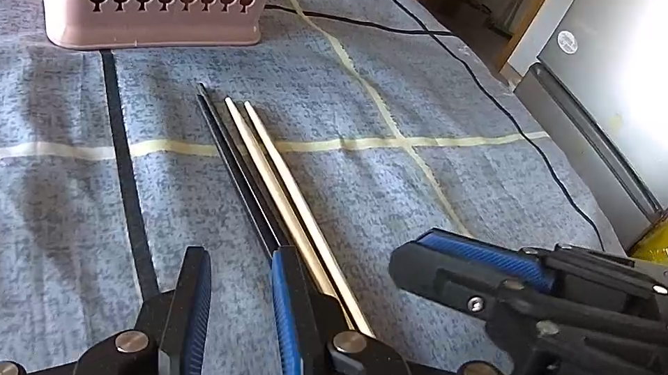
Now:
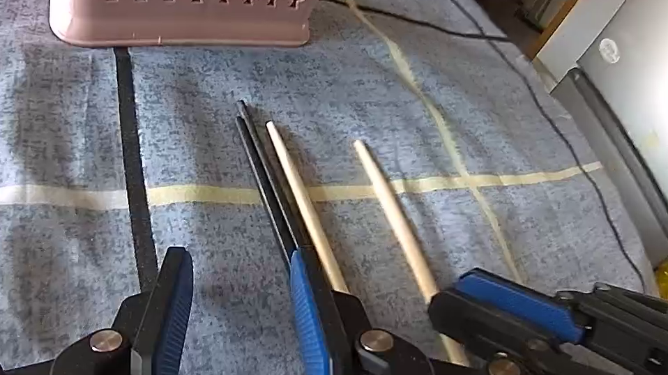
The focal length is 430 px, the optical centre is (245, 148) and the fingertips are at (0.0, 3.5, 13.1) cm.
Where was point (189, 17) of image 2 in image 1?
[158, 23]
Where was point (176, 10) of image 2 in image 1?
[148, 18]
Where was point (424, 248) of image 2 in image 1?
[362, 189]
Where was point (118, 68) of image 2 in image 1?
[104, 63]
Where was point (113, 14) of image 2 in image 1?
[98, 23]
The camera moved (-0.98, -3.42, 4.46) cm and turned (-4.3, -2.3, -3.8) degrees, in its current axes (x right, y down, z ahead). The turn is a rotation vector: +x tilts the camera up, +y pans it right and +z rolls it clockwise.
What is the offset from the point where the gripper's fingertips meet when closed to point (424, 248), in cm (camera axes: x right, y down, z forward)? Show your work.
Match in image 1: (362, 189)
Lens distortion: too large to triangulate
Depth by eye ≈ 17.2 cm
Right of the camera ≈ 7.8 cm
Down from the camera ≈ 4.4 cm
Offset = (right, down, depth) - fingertips = (7.8, 4.4, 17.2) - (0.0, 3.5, 13.1) = (7.8, 0.9, 4.1) cm
Between the fingers? no
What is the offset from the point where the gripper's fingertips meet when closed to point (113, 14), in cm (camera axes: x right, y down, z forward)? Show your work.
Match in image 1: (98, 23)
Lens distortion: too large to triangulate
Depth by eye ≈ 18.8 cm
Right of the camera ≈ -6.2 cm
Down from the camera ≈ -6.3 cm
Offset = (right, down, depth) - fingertips = (-6.2, -6.3, 18.8) - (0.0, 3.5, 13.1) = (-6.2, -9.8, 5.7) cm
Between the fingers? no
